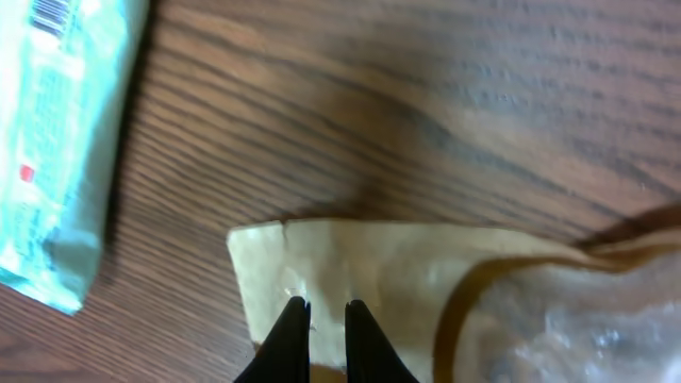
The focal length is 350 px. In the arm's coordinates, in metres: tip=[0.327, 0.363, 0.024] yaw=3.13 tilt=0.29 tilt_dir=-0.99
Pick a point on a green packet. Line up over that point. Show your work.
Green packet: pixel (69, 38)
Spot straight below the gripper: (350, 273)
Error right in the image ≈ -0.081 m
Error up in the image ≈ 0.077 m
Image right, in the arm's axes = (cos(yaw), sin(yaw)) = (cos(3.13), sin(3.13)) = (-1.000, 0.012)
Image up, in the arm's axes = (-sin(yaw), cos(yaw)) = (-0.012, -1.000)
Move = error right * image right + error up * image up = -0.081 * (-1.000, 0.012) + 0.077 * (-0.012, -1.000) = (0.080, -0.078) m
Target = tip + move = (0.327, 0.363) + (0.080, -0.078) = (0.407, 0.285) m
Distance to move = sqrt(0.080^2 + (-0.078)^2) = 0.112 m
Lined up before moving (within 0.02 m)? 0.112 >= 0.02, so no
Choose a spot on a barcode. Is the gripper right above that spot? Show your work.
Barcode: pixel (57, 21)
Spot straight below the gripper: (350, 273)
Error right in the image ≈ -0.085 m
Error up in the image ≈ 0.082 m
Image right, in the arm's axes = (cos(yaw), sin(yaw)) = (cos(3.13), sin(3.13)) = (-1.000, 0.012)
Image up, in the arm's axes = (-sin(yaw), cos(yaw)) = (-0.012, -1.000)
Move = error right * image right + error up * image up = -0.085 * (-1.000, 0.012) + 0.082 * (-0.012, -1.000) = (0.084, -0.083) m
Target = tip + move = (0.327, 0.363) + (0.084, -0.083) = (0.411, 0.280) m
Distance to move = sqrt(0.084^2 + (-0.083)^2) = 0.118 m
Lined up (within 0.02 m)? 0.118 >= 0.02, so no
